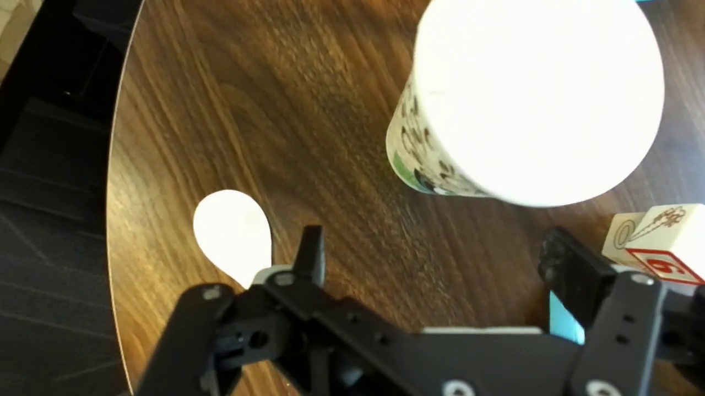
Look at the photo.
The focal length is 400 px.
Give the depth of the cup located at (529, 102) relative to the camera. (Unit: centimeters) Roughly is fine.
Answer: Somewhere near 13 centimeters.
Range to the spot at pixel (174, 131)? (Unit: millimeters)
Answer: Roughly 227 millimeters from the viewpoint.
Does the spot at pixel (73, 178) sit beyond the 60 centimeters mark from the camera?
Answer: Yes
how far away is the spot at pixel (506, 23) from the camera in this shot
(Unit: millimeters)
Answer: Approximately 132 millimeters.
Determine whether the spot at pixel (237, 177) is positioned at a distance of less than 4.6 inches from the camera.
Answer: No
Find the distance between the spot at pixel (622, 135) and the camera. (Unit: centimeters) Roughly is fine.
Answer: About 13 centimeters.
